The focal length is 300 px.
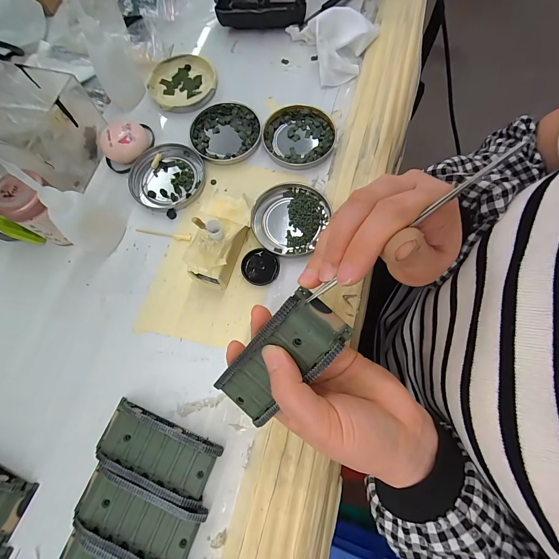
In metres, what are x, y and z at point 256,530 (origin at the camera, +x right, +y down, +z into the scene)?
(-0.017, 0.187, 0.221)

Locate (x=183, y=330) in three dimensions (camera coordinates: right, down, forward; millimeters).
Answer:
(-89, 47, 273)

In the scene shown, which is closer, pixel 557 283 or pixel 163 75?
pixel 557 283

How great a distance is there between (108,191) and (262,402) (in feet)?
0.914

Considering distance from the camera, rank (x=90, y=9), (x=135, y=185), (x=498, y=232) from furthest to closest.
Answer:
(x=90, y=9)
(x=135, y=185)
(x=498, y=232)

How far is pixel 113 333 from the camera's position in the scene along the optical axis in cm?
27.5

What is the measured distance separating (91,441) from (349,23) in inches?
19.90

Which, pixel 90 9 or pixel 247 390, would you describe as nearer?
pixel 247 390

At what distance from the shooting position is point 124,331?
275 millimetres

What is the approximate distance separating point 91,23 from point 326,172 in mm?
267

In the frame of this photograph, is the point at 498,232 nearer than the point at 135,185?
Yes

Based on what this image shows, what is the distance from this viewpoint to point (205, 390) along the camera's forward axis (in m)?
0.258

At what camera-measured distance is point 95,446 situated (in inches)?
9.71

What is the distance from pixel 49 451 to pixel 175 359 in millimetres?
124

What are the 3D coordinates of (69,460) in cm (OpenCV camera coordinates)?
(-17.4, 14.9, 24.5)

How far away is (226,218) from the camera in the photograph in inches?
10.53

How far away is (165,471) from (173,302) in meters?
0.137

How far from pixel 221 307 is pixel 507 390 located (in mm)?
218

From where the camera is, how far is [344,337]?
0.580ft

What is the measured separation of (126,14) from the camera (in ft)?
1.234

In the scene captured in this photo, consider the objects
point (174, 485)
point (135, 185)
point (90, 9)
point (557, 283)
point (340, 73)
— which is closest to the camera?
point (557, 283)

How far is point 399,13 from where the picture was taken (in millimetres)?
378

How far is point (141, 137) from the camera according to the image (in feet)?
1.046
